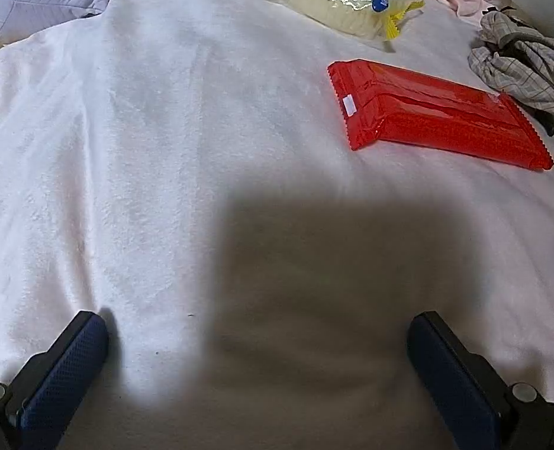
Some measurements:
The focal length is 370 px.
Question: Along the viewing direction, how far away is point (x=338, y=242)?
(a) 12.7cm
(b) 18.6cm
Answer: a

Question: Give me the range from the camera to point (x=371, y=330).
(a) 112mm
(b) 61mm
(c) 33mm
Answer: a

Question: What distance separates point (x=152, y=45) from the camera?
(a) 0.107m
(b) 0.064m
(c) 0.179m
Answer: c

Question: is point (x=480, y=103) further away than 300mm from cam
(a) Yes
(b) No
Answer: b

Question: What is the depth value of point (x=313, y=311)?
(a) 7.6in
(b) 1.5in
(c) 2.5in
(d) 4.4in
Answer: d

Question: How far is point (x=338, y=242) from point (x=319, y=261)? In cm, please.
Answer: 1.1cm

